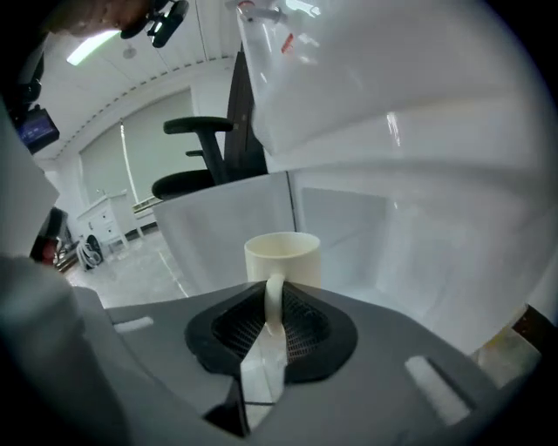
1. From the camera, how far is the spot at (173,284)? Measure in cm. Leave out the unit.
51.6
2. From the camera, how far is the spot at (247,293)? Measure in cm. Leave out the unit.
8.4
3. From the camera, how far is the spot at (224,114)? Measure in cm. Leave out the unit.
173.5
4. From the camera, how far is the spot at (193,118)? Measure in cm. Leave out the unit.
30.3
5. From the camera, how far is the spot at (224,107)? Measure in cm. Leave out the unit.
169.3
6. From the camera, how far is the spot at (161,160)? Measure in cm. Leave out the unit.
183.0
